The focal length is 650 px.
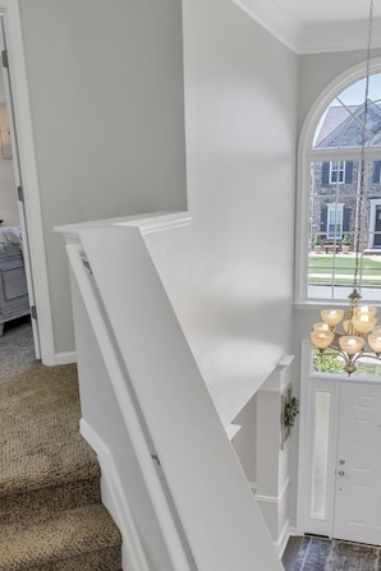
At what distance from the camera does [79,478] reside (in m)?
2.39

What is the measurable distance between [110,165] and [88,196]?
0.21 m

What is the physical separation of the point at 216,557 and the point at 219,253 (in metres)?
2.91

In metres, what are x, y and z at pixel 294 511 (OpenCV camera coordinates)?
(1.15, 2.48, 6.82)

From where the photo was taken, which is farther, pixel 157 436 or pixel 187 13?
pixel 187 13

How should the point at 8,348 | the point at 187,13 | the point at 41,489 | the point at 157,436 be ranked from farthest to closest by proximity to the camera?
the point at 8,348, the point at 187,13, the point at 41,489, the point at 157,436

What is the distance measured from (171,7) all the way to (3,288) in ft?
7.15

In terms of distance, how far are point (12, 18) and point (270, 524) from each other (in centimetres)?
487

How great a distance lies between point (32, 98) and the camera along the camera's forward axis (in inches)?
147

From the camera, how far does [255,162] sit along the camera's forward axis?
5047 millimetres

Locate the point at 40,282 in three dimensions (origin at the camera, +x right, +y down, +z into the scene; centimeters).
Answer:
(-88, 0, 385)

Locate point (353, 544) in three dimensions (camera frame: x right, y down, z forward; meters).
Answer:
(1.74, 2.75, 6.56)

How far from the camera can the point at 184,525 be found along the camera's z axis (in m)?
1.33

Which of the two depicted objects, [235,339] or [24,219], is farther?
[235,339]

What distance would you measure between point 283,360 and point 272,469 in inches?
42.7

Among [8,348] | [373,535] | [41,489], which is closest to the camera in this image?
[41,489]

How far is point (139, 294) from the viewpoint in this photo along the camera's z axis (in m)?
1.88

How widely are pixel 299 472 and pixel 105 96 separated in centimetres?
459

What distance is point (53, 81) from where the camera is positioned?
3757 millimetres

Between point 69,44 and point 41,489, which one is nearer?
point 41,489

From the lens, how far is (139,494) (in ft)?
6.81

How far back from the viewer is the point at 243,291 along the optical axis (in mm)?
4701

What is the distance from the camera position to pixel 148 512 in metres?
1.96
